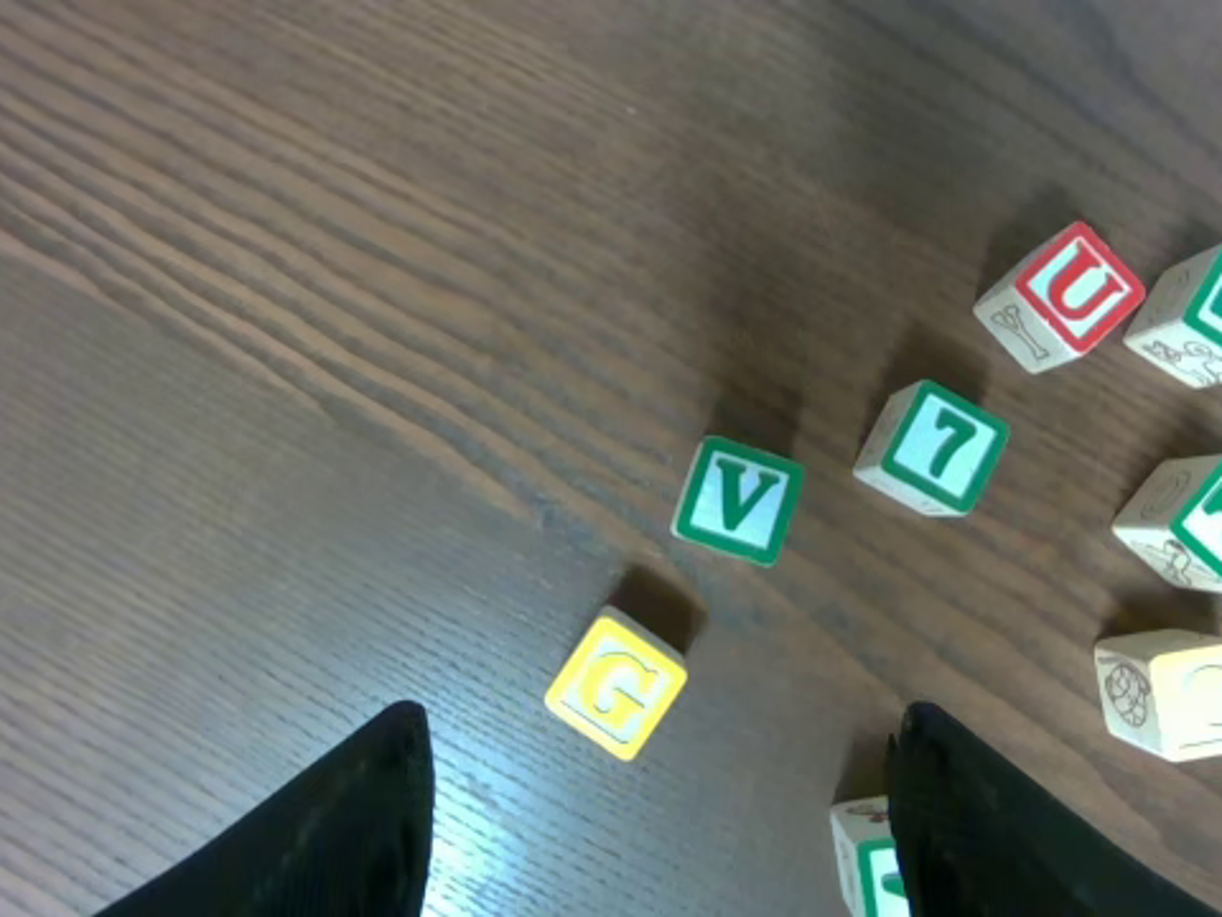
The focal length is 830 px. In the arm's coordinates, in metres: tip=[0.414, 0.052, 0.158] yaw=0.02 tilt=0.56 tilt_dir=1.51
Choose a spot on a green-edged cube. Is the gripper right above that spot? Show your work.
Green-edged cube: at (742, 485)
Spot straight below the gripper: (628, 630)
Offset right in the image ≈ 0.032 m
Offset up in the image ≈ 0.040 m
Image right, in the arm's axes = (cos(yaw), sin(yaw)) = (cos(0.02), sin(0.02)) = (1.000, 0.020)
Image up, in the arm's axes = (-sin(yaw), cos(yaw)) = (-0.020, 1.000)
Move = offset right * image right + offset up * image up = 0.032 * (1.000, 0.020) + 0.040 * (-0.020, 1.000) = (0.031, 0.041) m
Goal = tip + move = (0.414, 0.052) + (0.031, 0.041) = (0.445, 0.093) m
Distance to move = sqrt(0.031^2 + 0.041^2) = 0.051 m
Lined up (within 0.02 m)? 0.051 >= 0.02, so no
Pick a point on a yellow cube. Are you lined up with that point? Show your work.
Yellow cube: at (625, 676)
Spot straight below the gripper: (628, 630)
Offset right in the image ≈ -0.001 m
Offset up in the image ≈ -0.013 m
Image right, in the arm's axes = (cos(yaw), sin(yaw)) = (cos(0.02), sin(0.02)) = (1.000, 0.020)
Image up, in the arm's axes = (-sin(yaw), cos(yaw)) = (-0.020, 1.000)
Move = offset right * image right + offset up * image up = -0.001 * (1.000, 0.020) + (-0.013) * (-0.020, 1.000) = (-0.001, -0.013) m
Goal = tip + move = (0.414, 0.052) + (-0.001, -0.013) = (0.413, 0.039) m
Distance to move = sqrt((-0.001)^2 + (-0.013)^2) = 0.013 m
Lined up (within 0.02 m)? 0.013 < 0.02, so yes
